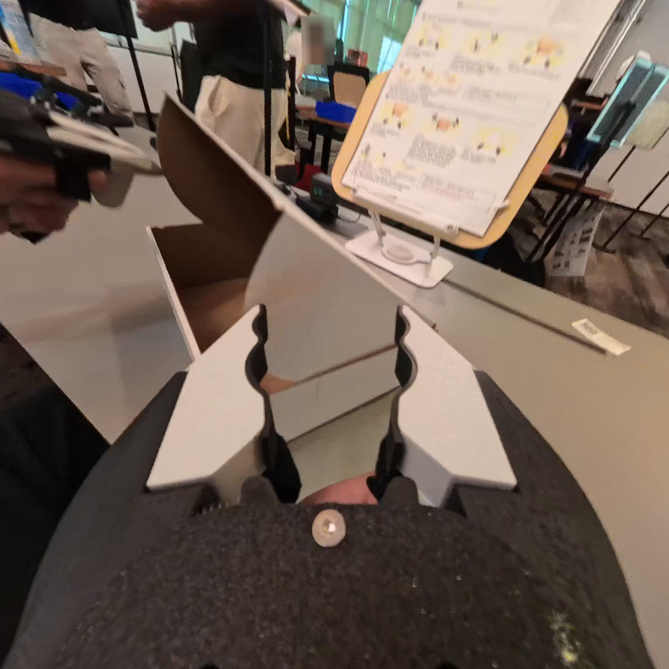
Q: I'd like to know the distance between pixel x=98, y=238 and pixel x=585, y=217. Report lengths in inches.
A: About 102.2in apart.
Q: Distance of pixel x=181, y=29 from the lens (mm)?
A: I'd estimate 3949mm.
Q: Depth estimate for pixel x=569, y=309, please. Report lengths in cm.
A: Maybe 59.9cm.
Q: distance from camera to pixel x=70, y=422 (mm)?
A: I'd estimate 377mm.
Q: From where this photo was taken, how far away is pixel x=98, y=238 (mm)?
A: I'd say 512mm.
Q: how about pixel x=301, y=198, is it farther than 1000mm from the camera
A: Nope
